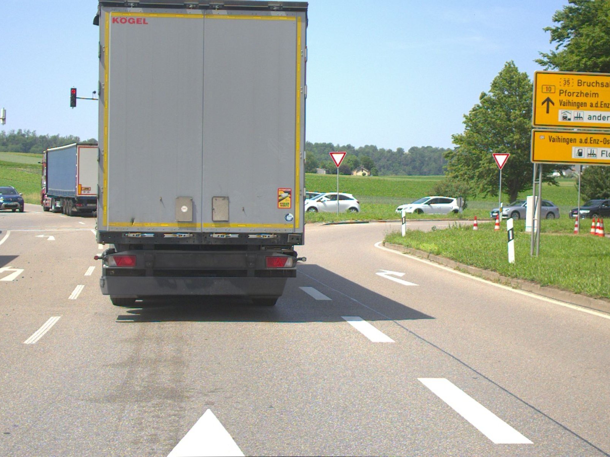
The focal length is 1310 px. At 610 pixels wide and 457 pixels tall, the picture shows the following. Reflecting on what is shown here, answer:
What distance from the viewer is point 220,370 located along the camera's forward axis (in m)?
11.8

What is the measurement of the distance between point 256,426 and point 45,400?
188 cm

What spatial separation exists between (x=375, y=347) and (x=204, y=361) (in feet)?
7.36

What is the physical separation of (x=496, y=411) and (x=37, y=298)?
1105 centimetres

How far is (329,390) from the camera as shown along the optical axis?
10.6 meters

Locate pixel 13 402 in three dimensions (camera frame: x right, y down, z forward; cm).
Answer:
(-218, 130, 973)

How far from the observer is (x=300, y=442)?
8.29m

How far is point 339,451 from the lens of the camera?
8.03 metres

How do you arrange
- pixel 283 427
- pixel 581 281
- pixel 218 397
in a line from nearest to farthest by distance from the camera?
pixel 283 427
pixel 218 397
pixel 581 281

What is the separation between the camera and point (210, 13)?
1556 cm

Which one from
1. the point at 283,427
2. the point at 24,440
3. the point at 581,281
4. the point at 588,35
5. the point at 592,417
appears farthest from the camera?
the point at 588,35

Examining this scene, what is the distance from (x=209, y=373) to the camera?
11.6 m

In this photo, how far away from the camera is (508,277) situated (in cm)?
2542

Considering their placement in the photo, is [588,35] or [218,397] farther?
[588,35]

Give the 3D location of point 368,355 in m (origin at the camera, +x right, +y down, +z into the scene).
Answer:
(0.62, 1.25, 12.94)

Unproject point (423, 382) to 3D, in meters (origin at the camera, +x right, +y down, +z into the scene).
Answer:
(1.00, 1.30, 11.10)

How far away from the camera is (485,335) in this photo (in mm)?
15231

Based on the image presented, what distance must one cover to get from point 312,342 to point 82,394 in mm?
4341

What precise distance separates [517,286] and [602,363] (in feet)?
37.9

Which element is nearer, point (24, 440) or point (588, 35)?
point (24, 440)

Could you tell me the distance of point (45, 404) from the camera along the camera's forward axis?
969 centimetres

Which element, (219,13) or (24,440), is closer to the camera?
(24,440)

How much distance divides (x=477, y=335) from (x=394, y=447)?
23.7ft
